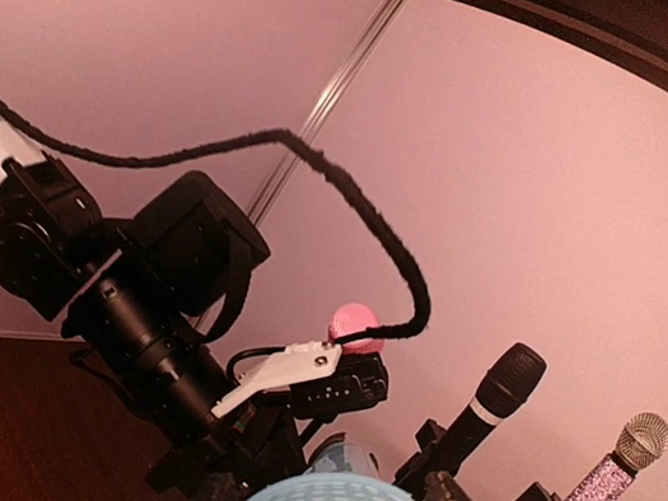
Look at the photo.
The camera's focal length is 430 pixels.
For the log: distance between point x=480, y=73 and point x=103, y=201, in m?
Best guess: 0.70 m.
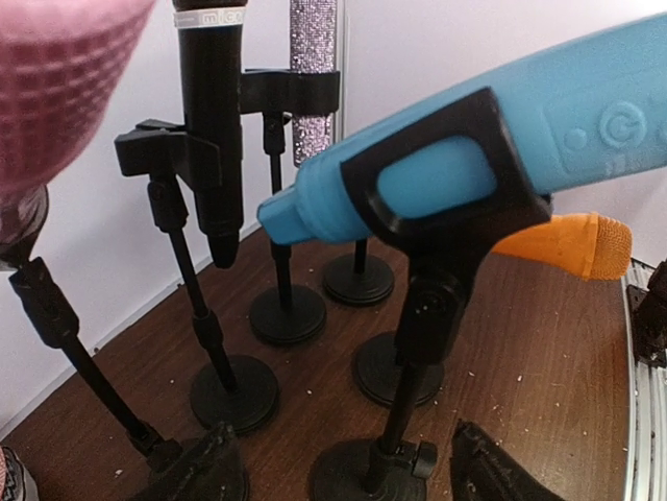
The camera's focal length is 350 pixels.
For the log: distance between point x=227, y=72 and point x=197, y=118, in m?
Best guess: 0.03 m.
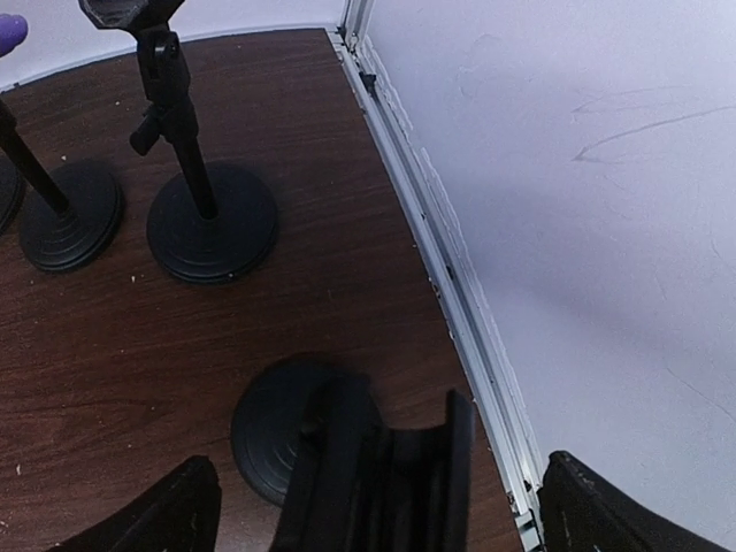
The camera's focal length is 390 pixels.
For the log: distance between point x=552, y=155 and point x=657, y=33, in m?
Best guess: 0.12 m.
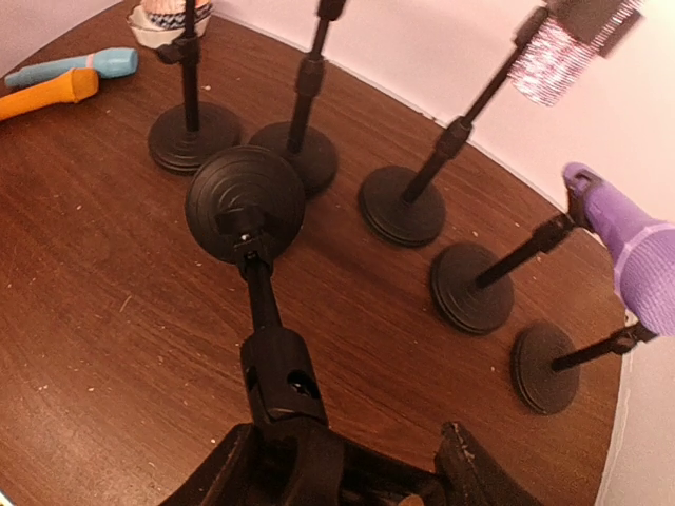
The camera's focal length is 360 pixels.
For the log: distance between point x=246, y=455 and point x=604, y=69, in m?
Best guess: 0.55 m.
